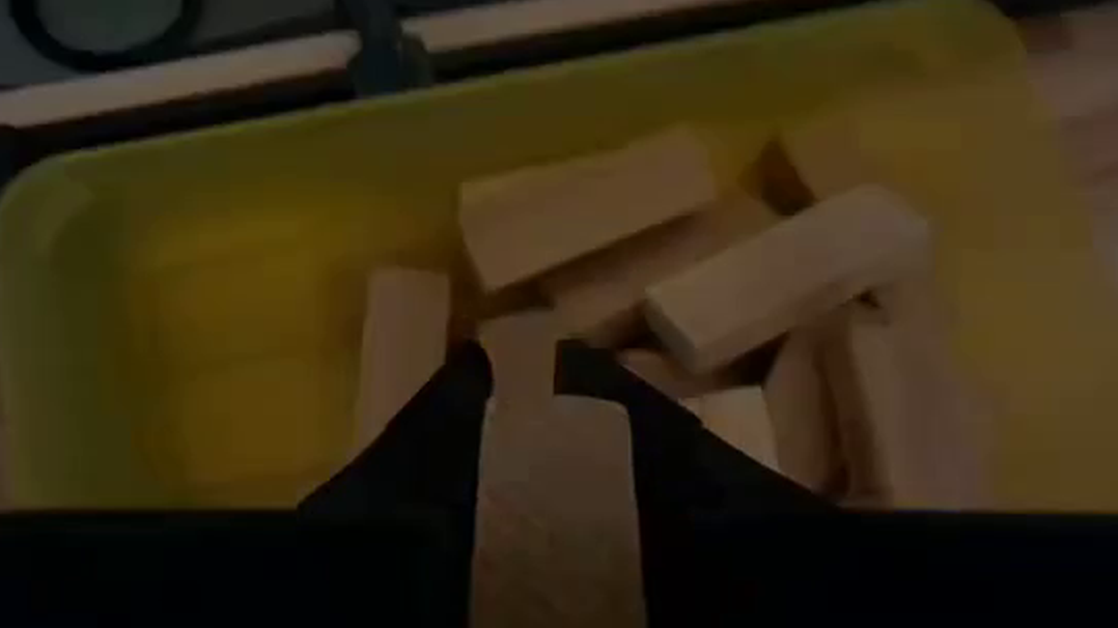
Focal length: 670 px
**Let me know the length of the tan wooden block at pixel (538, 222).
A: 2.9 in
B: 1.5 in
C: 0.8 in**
A

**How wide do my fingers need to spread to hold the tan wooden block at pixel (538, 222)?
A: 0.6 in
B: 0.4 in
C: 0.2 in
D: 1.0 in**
D

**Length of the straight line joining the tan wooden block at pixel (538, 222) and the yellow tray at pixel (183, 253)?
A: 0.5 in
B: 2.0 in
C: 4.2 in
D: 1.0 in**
C

